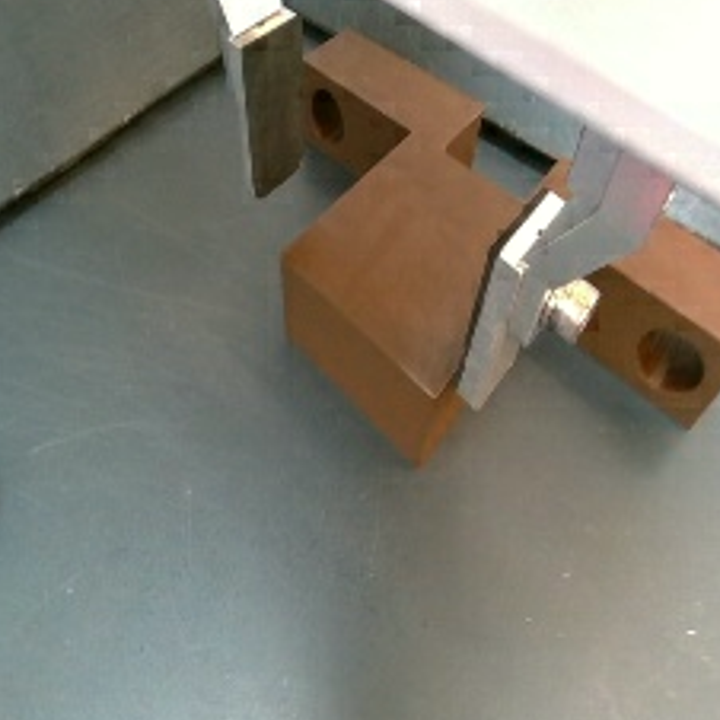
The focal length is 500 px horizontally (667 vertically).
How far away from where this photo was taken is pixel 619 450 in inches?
6.50

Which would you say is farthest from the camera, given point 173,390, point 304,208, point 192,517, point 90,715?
point 304,208

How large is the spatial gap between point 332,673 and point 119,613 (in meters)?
0.059

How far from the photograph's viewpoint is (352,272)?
0.153 m

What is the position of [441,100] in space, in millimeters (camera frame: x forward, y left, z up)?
(201, -32, 78)

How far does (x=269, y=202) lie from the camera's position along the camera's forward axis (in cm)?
21.4

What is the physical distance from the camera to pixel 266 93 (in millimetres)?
154

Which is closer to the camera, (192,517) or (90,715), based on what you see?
(90,715)

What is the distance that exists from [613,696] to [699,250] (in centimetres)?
10.9

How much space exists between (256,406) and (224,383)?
0.52 inches

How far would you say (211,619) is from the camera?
13.2 cm

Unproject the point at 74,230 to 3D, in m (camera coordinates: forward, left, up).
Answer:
(0.199, 0.118, 0.040)

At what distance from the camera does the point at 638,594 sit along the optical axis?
0.143 meters

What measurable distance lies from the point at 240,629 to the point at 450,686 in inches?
2.20

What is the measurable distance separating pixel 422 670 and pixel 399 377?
0.190ft

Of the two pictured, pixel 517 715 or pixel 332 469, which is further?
pixel 332 469

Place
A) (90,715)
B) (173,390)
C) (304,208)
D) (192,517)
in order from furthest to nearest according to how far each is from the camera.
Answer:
(304,208)
(173,390)
(192,517)
(90,715)

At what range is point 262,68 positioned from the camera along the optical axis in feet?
0.489

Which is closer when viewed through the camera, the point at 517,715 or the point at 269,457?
the point at 517,715

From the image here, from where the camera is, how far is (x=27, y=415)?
158 mm

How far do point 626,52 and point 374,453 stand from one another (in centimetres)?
11.2

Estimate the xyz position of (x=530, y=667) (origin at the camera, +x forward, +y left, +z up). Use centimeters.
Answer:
(13.2, -4.4, -6.0)

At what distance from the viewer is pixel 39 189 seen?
21.0 cm
